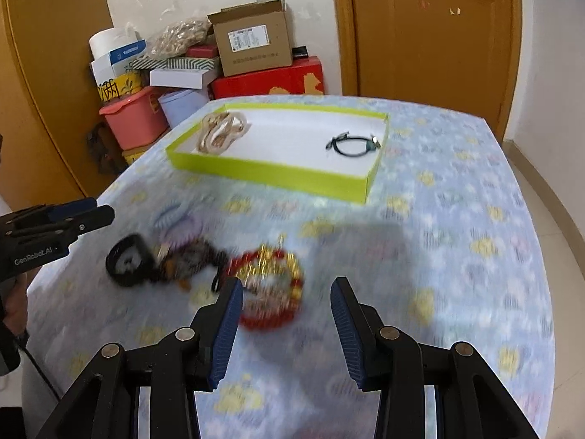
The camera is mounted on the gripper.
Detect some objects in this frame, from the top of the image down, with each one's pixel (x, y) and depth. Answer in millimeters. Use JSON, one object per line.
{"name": "brown cardboard box", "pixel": [251, 37], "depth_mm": 699}
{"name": "white paper roll", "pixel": [103, 42], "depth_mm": 605}
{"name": "red box", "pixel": [203, 51], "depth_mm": 695}
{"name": "red box", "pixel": [304, 76], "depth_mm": 796}
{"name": "pink plastic container", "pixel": [138, 119], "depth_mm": 784}
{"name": "beige beaded bracelet", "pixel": [218, 131], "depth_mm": 358}
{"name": "black round bracelet", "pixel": [373, 144], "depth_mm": 296}
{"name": "yellow-green shallow box", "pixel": [283, 146], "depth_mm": 338}
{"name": "black round bracelet", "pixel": [122, 269], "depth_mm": 230}
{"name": "red and gold bracelet", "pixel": [274, 276], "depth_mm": 203}

